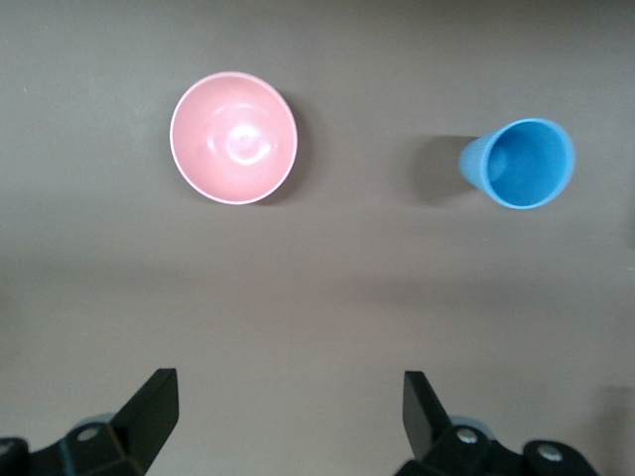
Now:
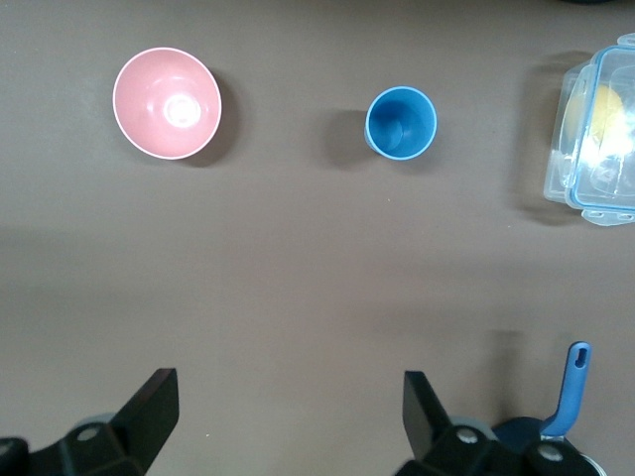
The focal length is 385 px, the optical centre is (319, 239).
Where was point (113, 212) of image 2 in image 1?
[170, 257]
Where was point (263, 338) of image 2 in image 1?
[336, 391]
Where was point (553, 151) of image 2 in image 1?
out of view
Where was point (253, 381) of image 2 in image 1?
[324, 435]
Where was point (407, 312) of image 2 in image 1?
[501, 365]
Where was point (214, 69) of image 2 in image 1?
[284, 93]
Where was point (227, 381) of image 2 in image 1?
[296, 435]
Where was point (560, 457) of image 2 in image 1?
on the gripper
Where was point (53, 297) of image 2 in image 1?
[107, 347]
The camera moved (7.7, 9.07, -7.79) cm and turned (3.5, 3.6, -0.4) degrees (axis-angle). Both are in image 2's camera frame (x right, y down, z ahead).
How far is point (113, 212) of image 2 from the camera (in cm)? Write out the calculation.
In image 1: (170, 257)
Lens distortion: small
Corrected for the turn = (170, 257) rotated by (-3.5, -3.6, 0.4) degrees = (140, 280)
Parallax in y = 280 − 212 = 68 px
Pixels from centre = 280 − 239 = 41 px
Depth = (focal length × move down − pixels from centre × move ahead) / parallax = (385 × 9.07 − 41 × (-7.79)) / 68 = (3491.95 − (-319.39)) / 68 = 3811.34 / 68 = 56.0 cm
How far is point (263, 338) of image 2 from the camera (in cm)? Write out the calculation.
In image 1: (336, 391)
Lens distortion: small
Corrected for the turn = (336, 391) rotated by (-3.5, -3.6, 0.4) degrees = (311, 419)
Parallax in y = 419 − 338 = 81 px
Pixels from centre = 419 − 239 = 180 px
Depth = (focal length × move down − pixels from centre × move ahead) / parallax = (385 × 9.07 − 180 × (-7.79)) / 81 = (3491.95 − (-1402.2)) / 81 = 4894.15 / 81 = 60.4 cm
